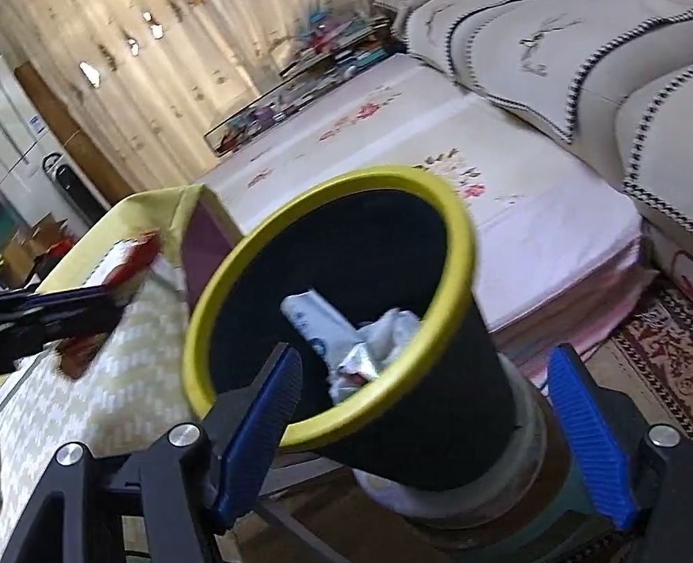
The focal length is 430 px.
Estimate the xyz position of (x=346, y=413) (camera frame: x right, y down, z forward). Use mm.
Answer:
(-2, 65, 205)

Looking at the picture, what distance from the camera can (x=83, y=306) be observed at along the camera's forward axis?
0.182m

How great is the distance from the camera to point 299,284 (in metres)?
0.394

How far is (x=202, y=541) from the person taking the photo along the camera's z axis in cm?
5.6

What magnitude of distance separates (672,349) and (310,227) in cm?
77.8

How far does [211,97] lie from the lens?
8.804 ft

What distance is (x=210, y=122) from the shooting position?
2.770 m

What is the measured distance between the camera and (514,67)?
0.904m

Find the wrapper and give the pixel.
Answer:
[133, 262]

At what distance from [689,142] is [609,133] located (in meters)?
0.226

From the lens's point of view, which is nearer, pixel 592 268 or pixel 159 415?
pixel 159 415

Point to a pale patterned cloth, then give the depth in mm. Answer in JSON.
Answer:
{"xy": [102, 414], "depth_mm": 243}

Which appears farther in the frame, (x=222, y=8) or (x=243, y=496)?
(x=222, y=8)

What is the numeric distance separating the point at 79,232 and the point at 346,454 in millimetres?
2790

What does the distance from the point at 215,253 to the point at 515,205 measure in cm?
66.6

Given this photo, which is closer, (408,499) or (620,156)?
(408,499)

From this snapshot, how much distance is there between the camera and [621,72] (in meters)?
0.602

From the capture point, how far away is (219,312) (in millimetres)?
354

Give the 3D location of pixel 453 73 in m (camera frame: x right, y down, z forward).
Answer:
(0.372, -0.760, 1.389)
